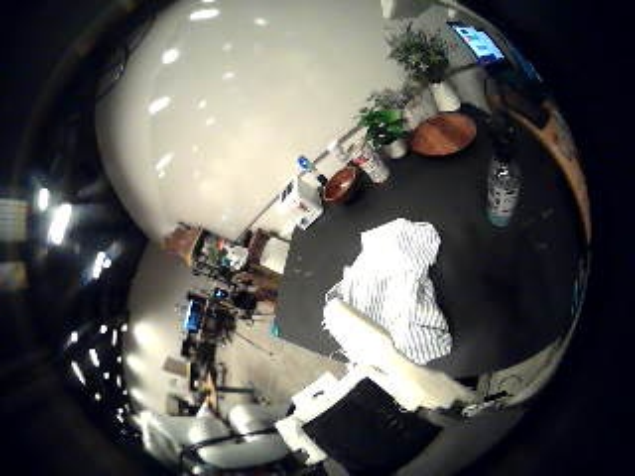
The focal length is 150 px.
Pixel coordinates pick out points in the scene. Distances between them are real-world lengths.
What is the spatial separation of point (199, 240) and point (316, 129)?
88.29 inches

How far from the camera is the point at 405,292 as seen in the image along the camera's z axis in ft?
0.840

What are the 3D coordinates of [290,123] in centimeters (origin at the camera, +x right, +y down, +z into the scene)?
(-12.9, -59.3, 67.7)

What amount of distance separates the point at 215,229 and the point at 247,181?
1223 mm

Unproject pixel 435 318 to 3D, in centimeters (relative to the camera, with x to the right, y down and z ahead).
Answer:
(22.8, 15.7, 21.0)

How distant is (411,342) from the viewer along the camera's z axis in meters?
0.220

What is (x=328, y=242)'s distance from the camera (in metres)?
0.634

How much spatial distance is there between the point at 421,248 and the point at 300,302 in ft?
1.612

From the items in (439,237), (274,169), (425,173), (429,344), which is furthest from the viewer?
(274,169)

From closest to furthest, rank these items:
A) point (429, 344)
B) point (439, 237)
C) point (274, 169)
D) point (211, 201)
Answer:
point (429, 344), point (439, 237), point (274, 169), point (211, 201)

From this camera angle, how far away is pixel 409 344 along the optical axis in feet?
0.724

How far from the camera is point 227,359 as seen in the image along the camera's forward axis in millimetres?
2665

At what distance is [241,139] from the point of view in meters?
0.776

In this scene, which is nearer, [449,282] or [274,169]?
[449,282]

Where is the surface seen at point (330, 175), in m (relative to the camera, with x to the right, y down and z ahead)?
(0.099, -0.385, 0.923)

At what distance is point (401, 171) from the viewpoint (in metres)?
0.488

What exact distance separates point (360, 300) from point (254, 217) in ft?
4.643

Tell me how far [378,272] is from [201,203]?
1.833m

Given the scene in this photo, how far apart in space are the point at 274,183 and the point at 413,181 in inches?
35.94

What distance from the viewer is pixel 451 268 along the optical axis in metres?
0.252

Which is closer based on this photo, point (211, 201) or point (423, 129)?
point (423, 129)

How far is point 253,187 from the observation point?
112.4 cm

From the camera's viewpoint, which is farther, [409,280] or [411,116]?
[411,116]
